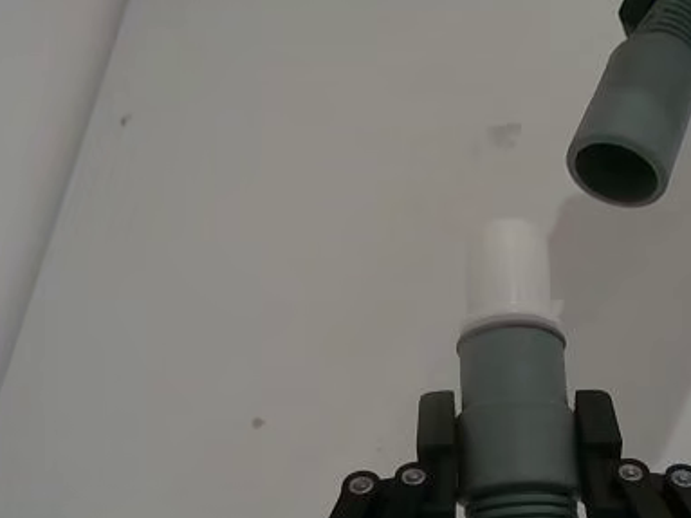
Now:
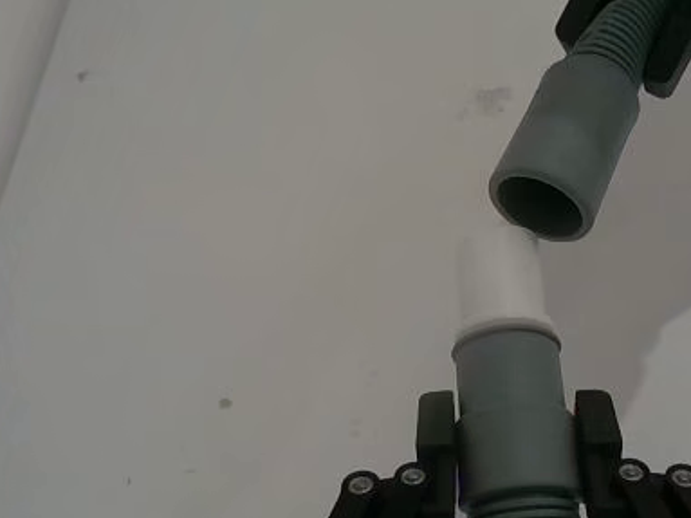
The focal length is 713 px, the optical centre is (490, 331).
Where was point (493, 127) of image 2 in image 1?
[508, 160]
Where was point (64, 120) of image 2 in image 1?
[110, 160]
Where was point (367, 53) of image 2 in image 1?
[389, 92]
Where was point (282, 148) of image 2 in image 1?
[312, 183]
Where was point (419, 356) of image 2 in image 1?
[435, 376]
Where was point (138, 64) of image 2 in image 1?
[177, 106]
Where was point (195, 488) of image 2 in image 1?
[239, 497]
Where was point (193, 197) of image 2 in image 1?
[231, 230]
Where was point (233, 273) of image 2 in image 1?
[270, 299]
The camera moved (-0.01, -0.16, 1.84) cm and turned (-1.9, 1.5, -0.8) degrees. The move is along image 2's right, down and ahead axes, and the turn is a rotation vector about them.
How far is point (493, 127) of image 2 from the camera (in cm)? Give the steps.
Same point in image 1: (508, 160)
Lens distortion: small
Corrected for the turn = (508, 160) rotated by (1.9, -1.5, 0.8) degrees = (492, 135)
Shift in y = 135 − 127 = 8 px, too small to triangulate
Estimated depth ≈ 28.5 cm
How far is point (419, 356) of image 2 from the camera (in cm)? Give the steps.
Same point in image 1: (435, 376)
Lens distortion: small
Corrected for the turn = (435, 376) rotated by (1.9, -1.5, 0.8) degrees = (416, 351)
Shift in y = 351 − 356 = -5 px, too small to triangulate
Estimated depth ≈ 22.9 cm
